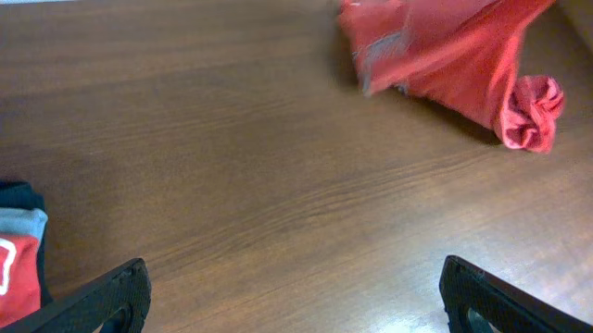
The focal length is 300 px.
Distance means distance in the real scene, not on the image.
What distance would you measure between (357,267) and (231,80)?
33.0 centimetres

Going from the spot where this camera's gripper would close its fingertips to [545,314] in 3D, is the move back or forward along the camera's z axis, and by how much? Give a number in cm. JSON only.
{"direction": "back", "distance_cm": 3.5}

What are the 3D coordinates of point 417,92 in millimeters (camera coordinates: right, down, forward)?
(210, -131, 525)

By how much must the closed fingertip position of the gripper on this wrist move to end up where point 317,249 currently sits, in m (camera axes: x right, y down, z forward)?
(0.028, 0.078, 0.313)

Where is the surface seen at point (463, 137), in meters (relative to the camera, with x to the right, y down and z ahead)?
(0.301, -0.053, 0.541)

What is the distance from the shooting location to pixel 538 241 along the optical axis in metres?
0.51

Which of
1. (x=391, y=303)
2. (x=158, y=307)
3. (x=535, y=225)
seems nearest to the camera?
(x=158, y=307)

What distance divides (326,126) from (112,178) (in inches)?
12.00

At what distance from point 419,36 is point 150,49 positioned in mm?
402

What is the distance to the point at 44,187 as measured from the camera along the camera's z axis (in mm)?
350

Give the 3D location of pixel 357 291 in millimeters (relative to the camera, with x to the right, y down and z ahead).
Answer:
(80, 168, 403)

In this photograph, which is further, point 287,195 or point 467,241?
point 467,241

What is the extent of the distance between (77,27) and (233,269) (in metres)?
0.41

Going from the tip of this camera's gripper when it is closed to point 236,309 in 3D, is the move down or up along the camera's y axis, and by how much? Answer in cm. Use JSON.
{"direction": "down", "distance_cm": 13.8}

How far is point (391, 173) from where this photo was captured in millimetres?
477

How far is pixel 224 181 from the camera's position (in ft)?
1.33

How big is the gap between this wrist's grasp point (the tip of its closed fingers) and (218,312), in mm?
307

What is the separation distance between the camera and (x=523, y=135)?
50.5cm

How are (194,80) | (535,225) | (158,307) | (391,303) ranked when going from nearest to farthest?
(158,307) < (391,303) < (194,80) < (535,225)

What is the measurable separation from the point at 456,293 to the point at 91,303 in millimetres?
96

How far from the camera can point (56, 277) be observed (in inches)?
12.81

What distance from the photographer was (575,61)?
2.331ft

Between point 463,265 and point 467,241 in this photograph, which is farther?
point 467,241

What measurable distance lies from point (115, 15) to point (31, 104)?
17.7 cm

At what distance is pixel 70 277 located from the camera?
0.33 meters

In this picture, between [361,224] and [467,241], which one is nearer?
[361,224]

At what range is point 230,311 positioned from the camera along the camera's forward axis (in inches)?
14.07
